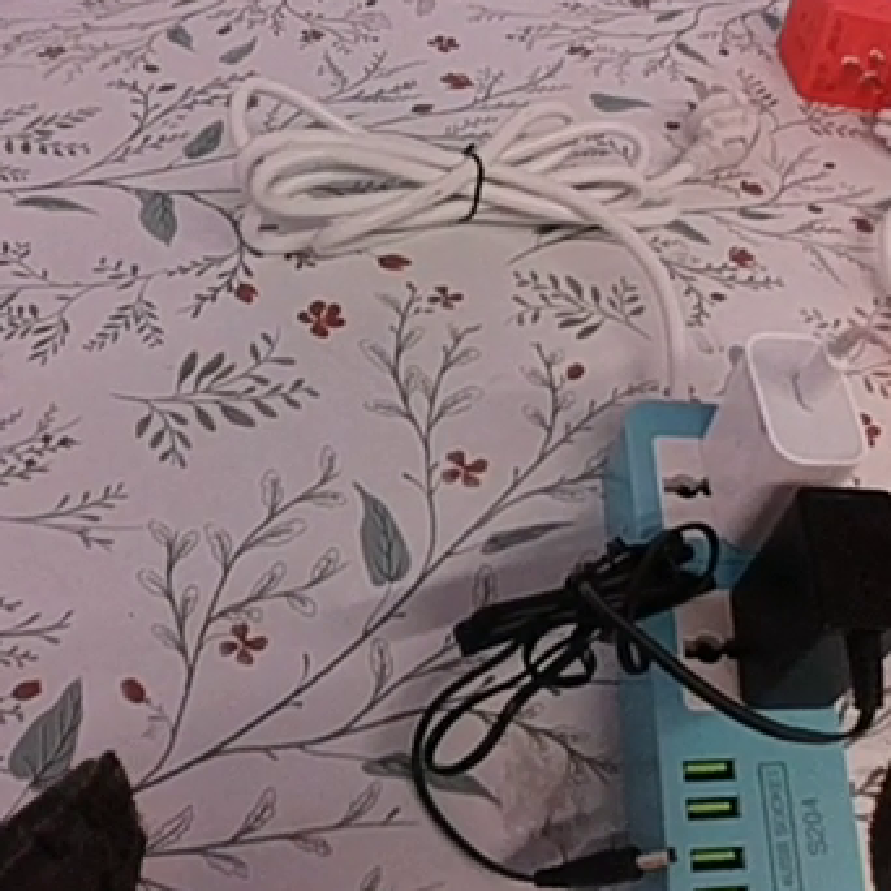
Direction in the image for moving the white adapter near x=785, y=433 to the teal power strip? Answer up or down. Return JSON.
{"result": "down"}
For reaching the black adapter near x=827, y=597, does the teal power strip go up or down in the picture? Return JSON.
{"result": "up"}
Which way do you shift the gripper sideways to widen the gap between it and the black adapter near x=827, y=597? Return JSON.
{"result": "left"}
